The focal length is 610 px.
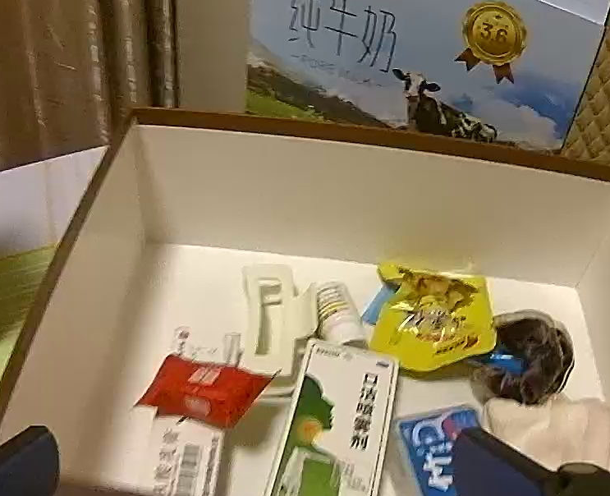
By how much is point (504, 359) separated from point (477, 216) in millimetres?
105

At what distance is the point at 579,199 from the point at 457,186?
8.7 centimetres

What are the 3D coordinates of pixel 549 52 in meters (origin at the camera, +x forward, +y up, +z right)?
(0.380, 0.133, 0.166)

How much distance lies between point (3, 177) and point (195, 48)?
0.78 m

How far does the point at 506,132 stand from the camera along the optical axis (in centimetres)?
43.1

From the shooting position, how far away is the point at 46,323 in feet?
0.85

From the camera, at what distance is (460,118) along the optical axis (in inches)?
17.50

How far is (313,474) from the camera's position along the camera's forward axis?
29.5 centimetres

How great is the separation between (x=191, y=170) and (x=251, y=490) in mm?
205

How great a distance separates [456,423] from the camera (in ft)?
1.06

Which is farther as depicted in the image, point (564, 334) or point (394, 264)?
point (394, 264)

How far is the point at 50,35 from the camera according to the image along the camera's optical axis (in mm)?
1181

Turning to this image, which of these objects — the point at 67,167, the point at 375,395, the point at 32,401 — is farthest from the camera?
the point at 67,167

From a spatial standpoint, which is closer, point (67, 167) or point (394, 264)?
point (394, 264)

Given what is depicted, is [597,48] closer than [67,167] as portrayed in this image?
Yes

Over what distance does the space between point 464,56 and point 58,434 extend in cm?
35.5

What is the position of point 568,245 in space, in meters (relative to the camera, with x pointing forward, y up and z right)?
(0.418, 0.004, 0.191)

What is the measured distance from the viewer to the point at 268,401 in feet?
1.10

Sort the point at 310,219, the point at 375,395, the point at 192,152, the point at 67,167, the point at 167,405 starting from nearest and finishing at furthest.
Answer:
1. the point at 167,405
2. the point at 375,395
3. the point at 192,152
4. the point at 310,219
5. the point at 67,167

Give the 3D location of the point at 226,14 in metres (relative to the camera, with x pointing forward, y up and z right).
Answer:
(0.974, 0.392, -0.126)

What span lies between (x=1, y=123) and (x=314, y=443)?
1.22 meters

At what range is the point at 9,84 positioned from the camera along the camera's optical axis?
120.7 centimetres

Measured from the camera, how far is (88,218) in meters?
0.30
